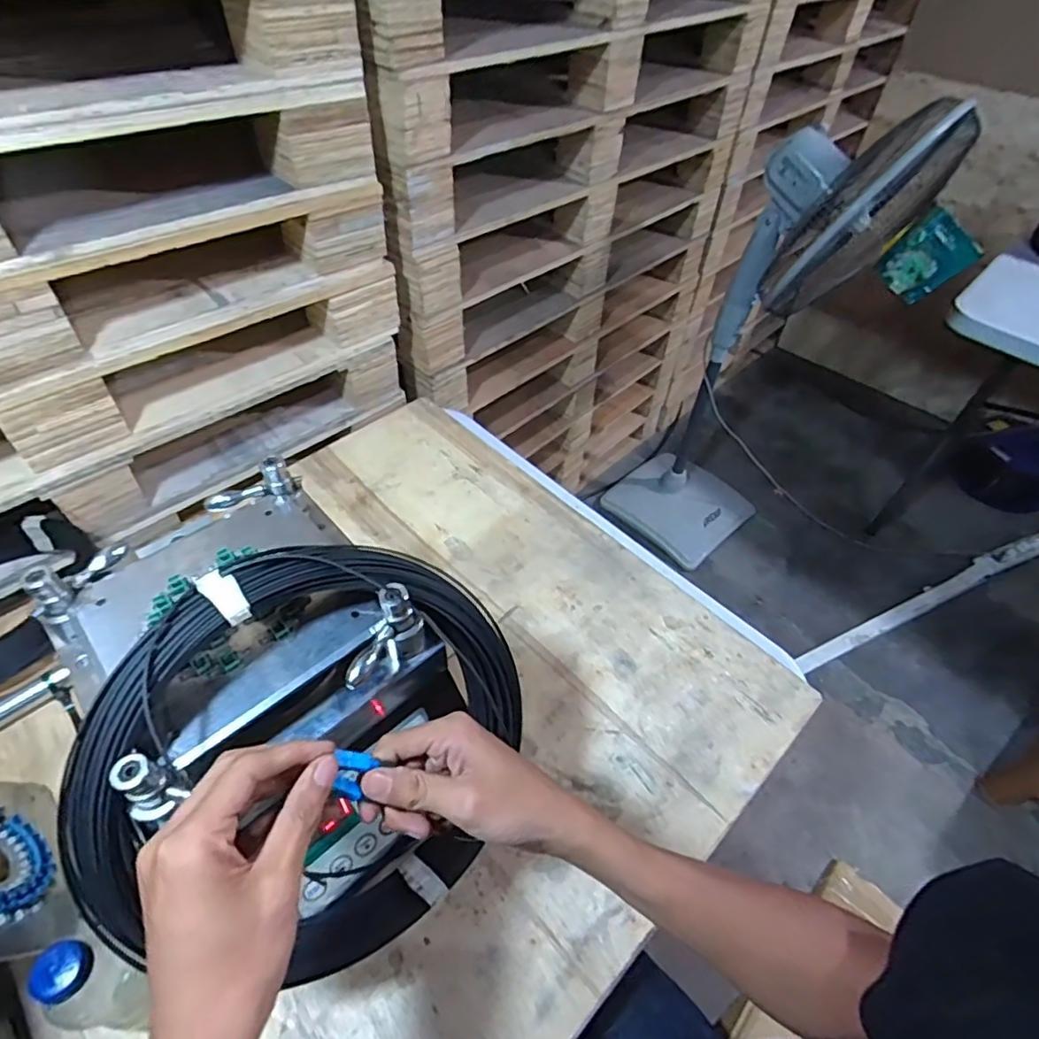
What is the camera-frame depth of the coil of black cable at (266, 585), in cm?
40.5
